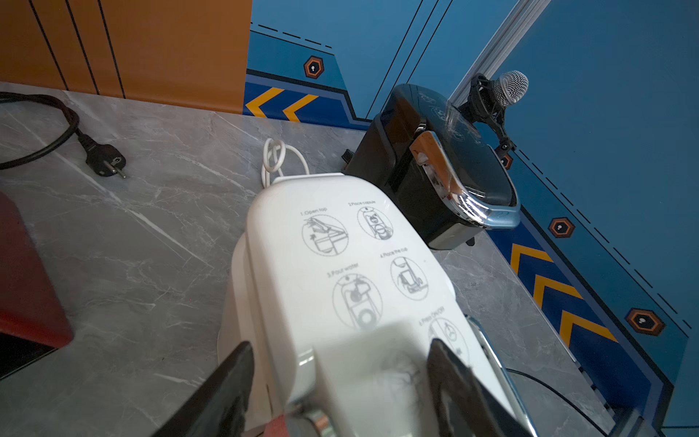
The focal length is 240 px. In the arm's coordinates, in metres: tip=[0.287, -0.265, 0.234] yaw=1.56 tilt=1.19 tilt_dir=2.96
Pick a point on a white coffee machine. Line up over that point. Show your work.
White coffee machine: pixel (341, 265)
Going straight down, the gripper lands at: (341, 352)
Error right in the picture: about -0.003 m
Error up in the picture: about 0.032 m
Picture right, in the arm's axes = (cos(yaw), sin(yaw)) = (cos(1.56), sin(1.56)) = (0.011, 1.000)
Picture up, in the arm's axes = (-sin(yaw), cos(yaw)) = (-1.000, 0.011)
Move = error right * picture right + error up * picture up = -0.003 * (0.011, 1.000) + 0.032 * (-1.000, 0.011) = (-0.032, -0.003) m
Goal = tip + move = (0.287, -0.265) + (-0.032, -0.003) = (0.255, -0.268) m
Distance to move = sqrt((-0.032)^2 + (-0.003)^2) = 0.032 m
Lined up to begin with (within 0.02 m)? 0.032 >= 0.02, so no
